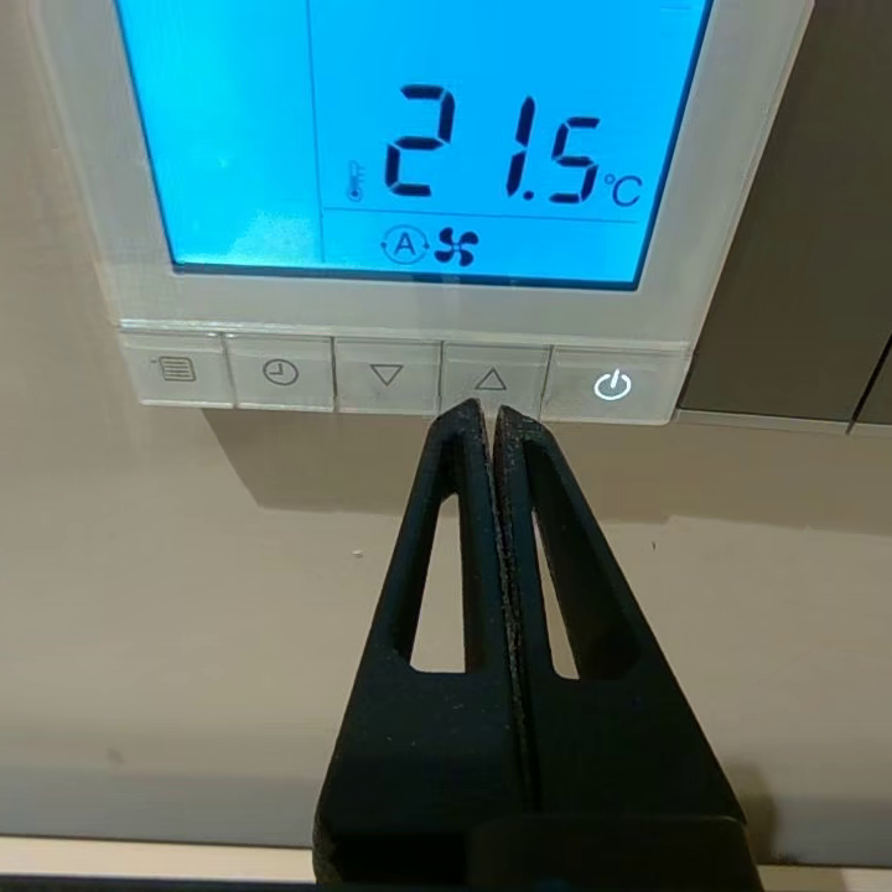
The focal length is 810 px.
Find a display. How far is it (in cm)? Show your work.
Position in the image: (425, 140)
Edges: (146, 144), (673, 144)
Size in pixels = 673 - 146 = 527 px
Actual size: about 6.5 cm
Distance from the camera = focal length * actual size / size in pixels = 810 * 6.5 / 527 = 10.0 cm
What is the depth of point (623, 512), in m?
0.172
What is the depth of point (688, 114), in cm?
9.5
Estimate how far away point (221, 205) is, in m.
0.106
